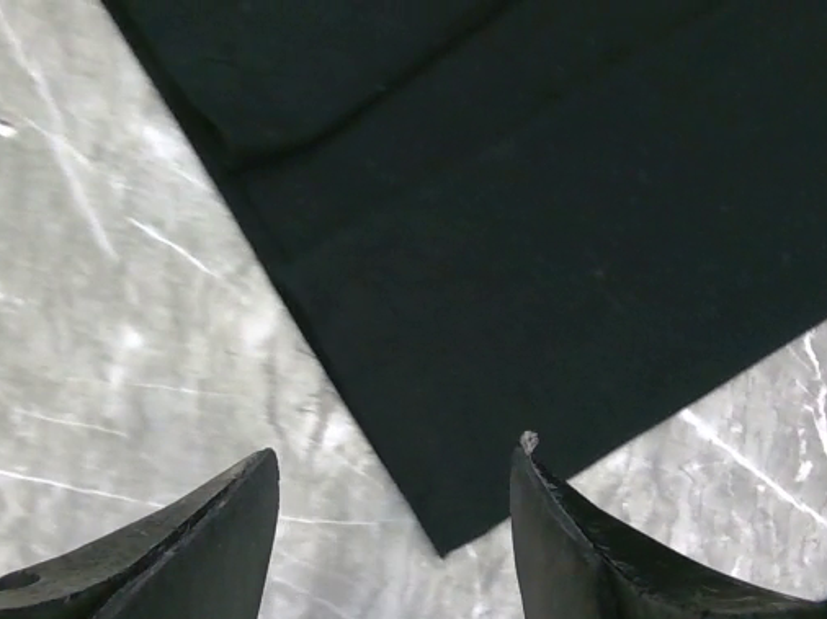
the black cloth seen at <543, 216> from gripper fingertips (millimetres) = 121
